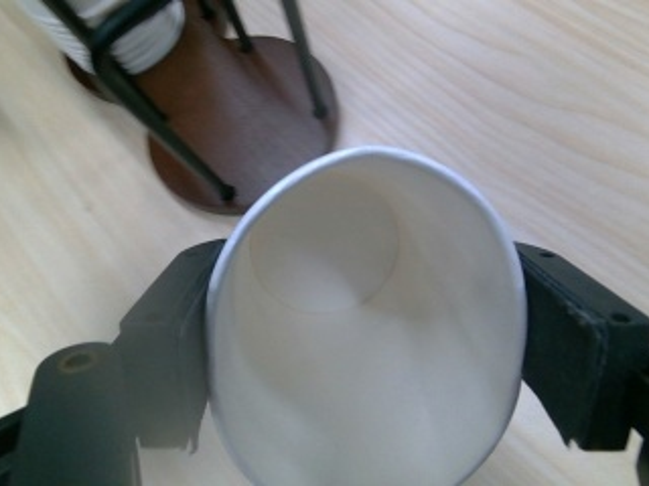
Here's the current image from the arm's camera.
Prompt: Need depth of point [179, 408] from the camera.
Response: Relative to the camera, point [179, 408] sits at a depth of 6.9cm.

Prompt: How far back from the lens is point [382, 252]?
Response: The camera is separated from point [382, 252] by 15.6cm.

Prompt: Which is closer to the camera if you compare point [540, 286] and point [349, 69]?
Response: Comparing point [540, 286] and point [349, 69], the smaller distance from the camera belongs to point [540, 286].

Prompt: distance camera point [248, 112]
Response: Point [248, 112] is at a depth of 23.6cm.

Prompt: which is nearer, point [199, 310] or point [205, 23]
Response: Between point [199, 310] and point [205, 23], the lens is nearest to point [199, 310].

Prompt: How far apart, point to point, are point [248, 112] and point [382, 252]?
Response: The 3D distance between point [248, 112] and point [382, 252] comes to 12.5cm.

